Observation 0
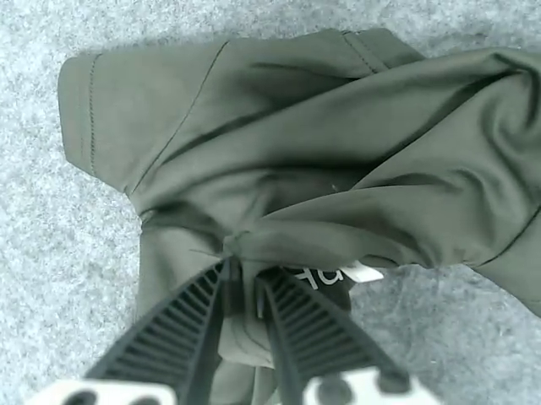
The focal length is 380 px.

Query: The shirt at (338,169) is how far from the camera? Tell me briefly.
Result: Approximately 20.1 cm.
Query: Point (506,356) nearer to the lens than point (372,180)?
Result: nope
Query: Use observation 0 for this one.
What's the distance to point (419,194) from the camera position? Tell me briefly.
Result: That's 17.6 cm.
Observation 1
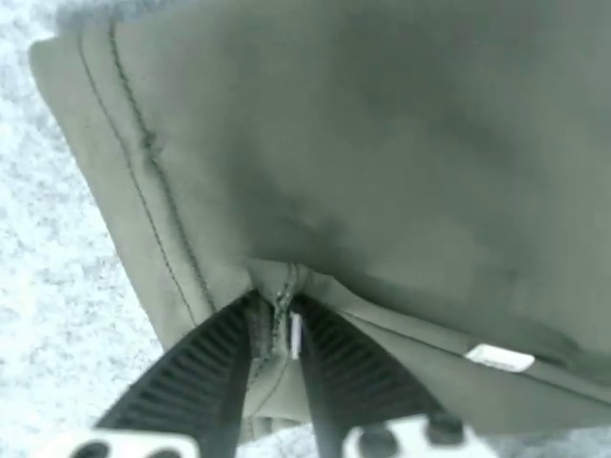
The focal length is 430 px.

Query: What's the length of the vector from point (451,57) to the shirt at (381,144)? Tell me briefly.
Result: The distance is about 2.7 cm.
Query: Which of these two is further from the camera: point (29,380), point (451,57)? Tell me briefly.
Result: Looks like point (29,380).
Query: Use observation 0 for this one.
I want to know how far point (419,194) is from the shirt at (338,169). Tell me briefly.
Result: Estimated: 4.3 cm.
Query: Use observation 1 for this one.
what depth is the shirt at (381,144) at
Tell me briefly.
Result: Somewhere near 12.0 cm.
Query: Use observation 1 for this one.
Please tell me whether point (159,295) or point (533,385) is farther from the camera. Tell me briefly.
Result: Point (533,385) is deeper.
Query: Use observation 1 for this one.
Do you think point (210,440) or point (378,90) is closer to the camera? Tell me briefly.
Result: Should be point (210,440).
